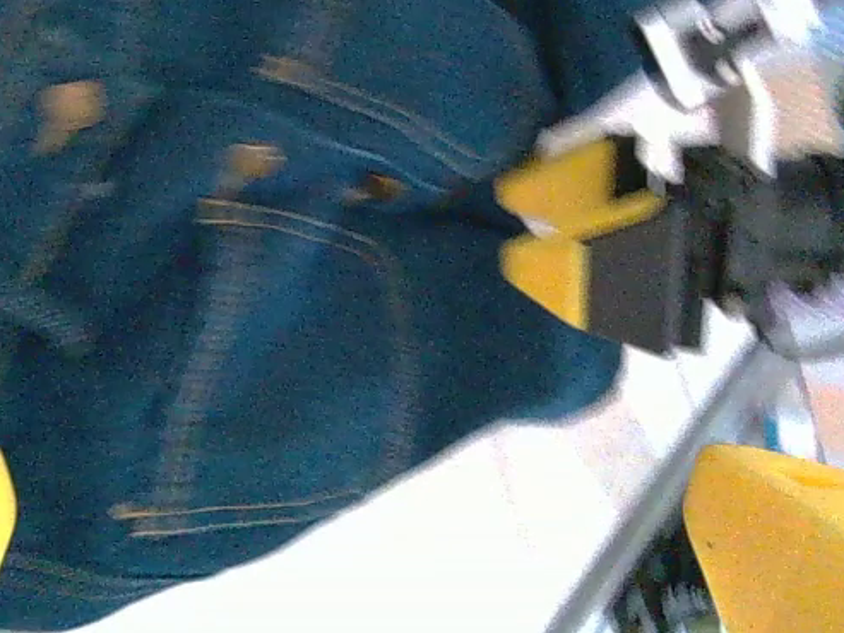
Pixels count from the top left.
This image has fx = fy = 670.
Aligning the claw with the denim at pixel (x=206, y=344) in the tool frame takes 0.052 meters to the left and 0.078 meters down.
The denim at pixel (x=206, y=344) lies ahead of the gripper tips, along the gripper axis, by 0.140 meters.
